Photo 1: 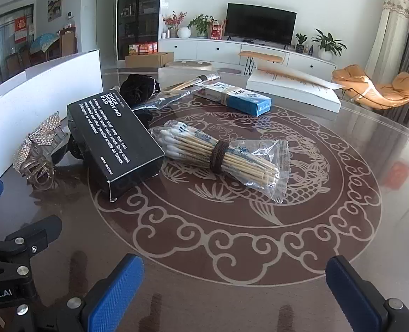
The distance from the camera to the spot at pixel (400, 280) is 4.3 in.
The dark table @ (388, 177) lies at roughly 8.8 in from the camera.
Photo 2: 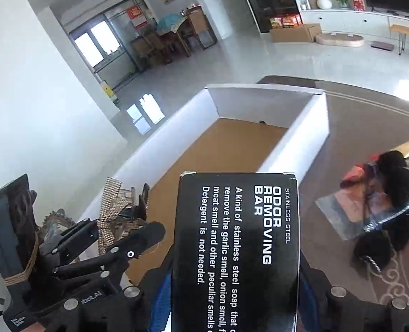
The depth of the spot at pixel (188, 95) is 98.0 in.
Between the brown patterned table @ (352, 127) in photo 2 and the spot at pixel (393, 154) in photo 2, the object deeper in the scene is the brown patterned table @ (352, 127) in photo 2.
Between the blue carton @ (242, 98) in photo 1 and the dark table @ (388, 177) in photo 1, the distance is 9.9 in.
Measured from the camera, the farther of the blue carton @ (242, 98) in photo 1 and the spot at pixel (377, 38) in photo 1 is the spot at pixel (377, 38) in photo 1.
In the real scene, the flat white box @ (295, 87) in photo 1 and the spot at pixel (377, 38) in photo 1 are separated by 106.7 in, point to point.
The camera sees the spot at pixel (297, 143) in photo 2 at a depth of 11.9 in.
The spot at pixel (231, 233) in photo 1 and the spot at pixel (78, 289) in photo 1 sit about 5.0 in from each other.
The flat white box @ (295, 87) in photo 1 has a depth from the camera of 16.1 in.
